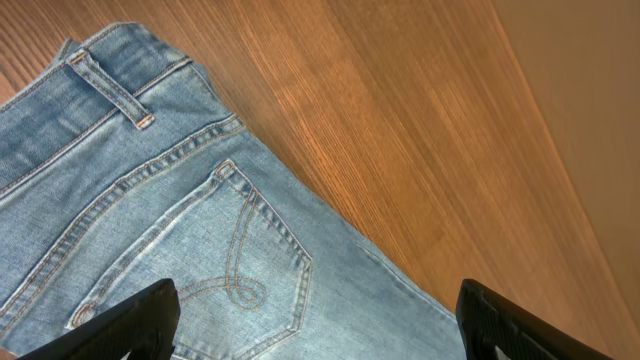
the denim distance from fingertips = 20.5 cm.
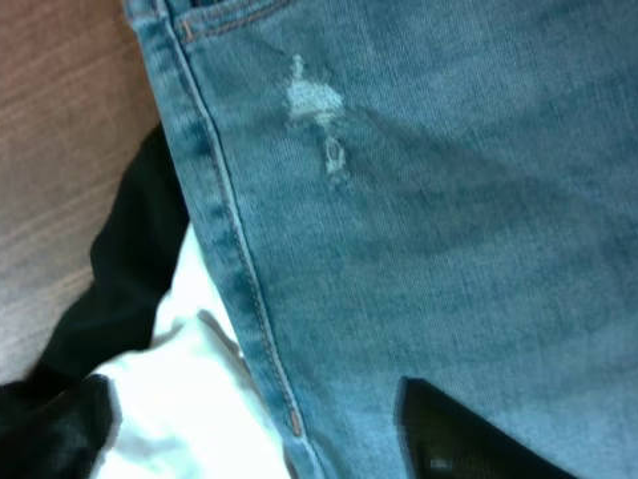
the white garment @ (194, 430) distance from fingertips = 8.0 cm.
